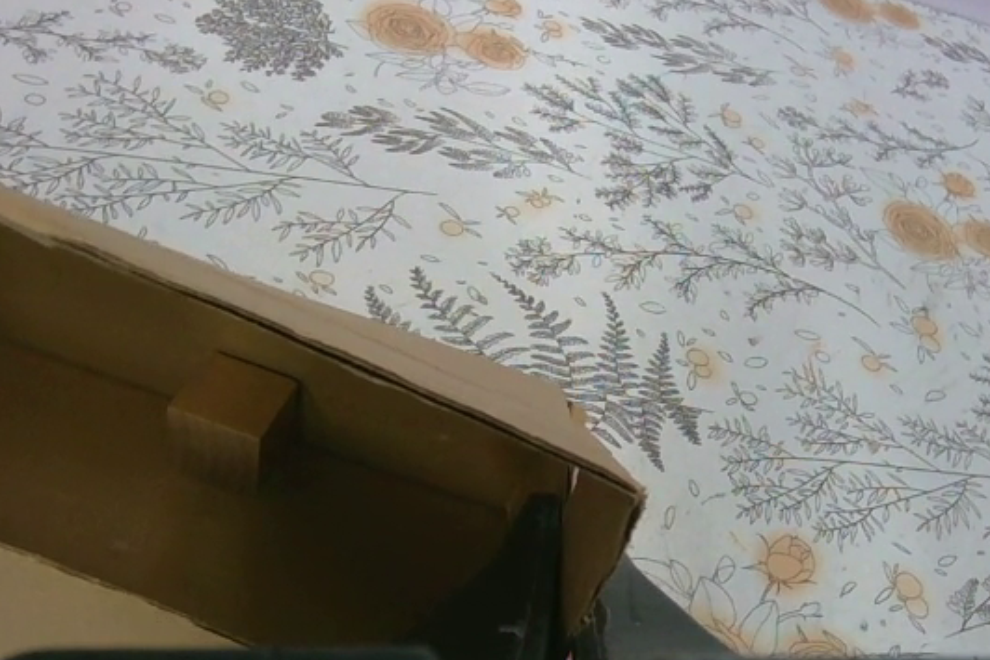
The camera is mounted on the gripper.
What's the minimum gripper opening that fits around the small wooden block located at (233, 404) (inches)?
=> About 1.3 in across.
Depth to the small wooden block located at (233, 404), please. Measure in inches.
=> The small wooden block located at (233, 404) sits about 8.4 in away.
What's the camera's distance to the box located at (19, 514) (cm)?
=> Somewhere near 20.3 cm.
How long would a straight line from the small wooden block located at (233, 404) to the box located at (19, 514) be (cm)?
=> Straight line: 5.9 cm.
